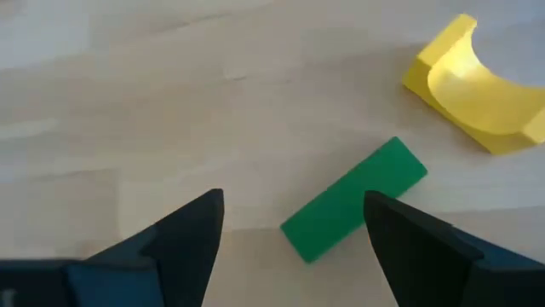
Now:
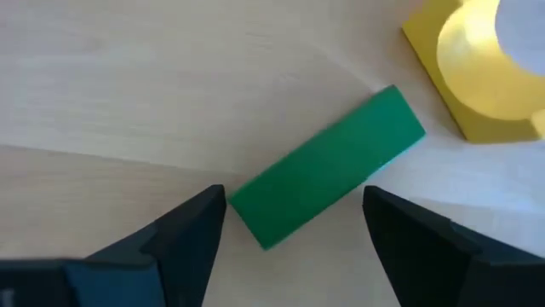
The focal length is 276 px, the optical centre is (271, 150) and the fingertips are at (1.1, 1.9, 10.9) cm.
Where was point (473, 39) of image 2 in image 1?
[462, 74]
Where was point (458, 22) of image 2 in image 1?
[442, 68]
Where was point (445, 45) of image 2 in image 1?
[438, 86]
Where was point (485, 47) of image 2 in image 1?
[474, 76]
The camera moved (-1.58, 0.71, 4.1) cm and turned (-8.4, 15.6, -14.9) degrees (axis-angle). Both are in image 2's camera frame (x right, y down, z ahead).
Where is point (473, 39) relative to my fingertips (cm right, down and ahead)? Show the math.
Same point in image 1: (462, 74)
Lens distortion: small
With the camera's turn undone = (462, 74) rotated by (8.4, -15.6, 14.9) degrees = (388, 81)
Disparity in x = 388 - 473 = -85 px
Pixels from centre = 388 - 271 = 117 px
Depth = (focal length * move right - pixels from centre * move ahead) / disparity = (276 * (-1.58) - 117 * 4.1) / (-85) = (-436.08 - 479.7) / (-85) = -915.78 / (-85) = 10.8 cm
Right of the camera = (x - centre x) * depth / focal length = (473 - 271) * 10.8 / 276 = 7.9 cm
Down from the camera = (y - centre y) * depth / focal length = (39 - 150) * 10.8 / 276 = -4.3 cm
Offset = (right, down, depth) - fingertips = (7.9, -4.3, 10.8) - (1.1, 1.9, 10.9) = (6.8, -6.2, -0.1) cm
Is that point where the fingertips would close? no
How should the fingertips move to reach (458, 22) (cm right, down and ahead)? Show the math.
Same point in image 1: (442, 68)
Lens distortion: small
With the camera's turn undone = (442, 68) rotated by (8.4, -15.6, 14.9) degrees = (374, 70)
Disparity in x = 374 - 458 = -84 px
Pixels from centre = 374 - 271 = 103 px
Depth = (focal length * move right - pixels from centre * move ahead) / disparity = (276 * (-1.58) - 103 * 4.1) / (-84) = (-436.08 - 422.3) / (-84) = -858.38 / (-84) = 10.2 cm
Right of the camera = (x - centre x) * depth / focal length = (458 - 271) * 10.2 / 276 = 6.9 cm
Down from the camera = (y - centre y) * depth / focal length = (22 - 150) * 10.2 / 276 = -4.7 cm
Offset = (right, down, depth) - fingertips = (6.9, -4.7, 10.2) - (1.1, 1.9, 10.9) = (5.8, -6.6, -0.7) cm
Is that point where the fingertips would close? no
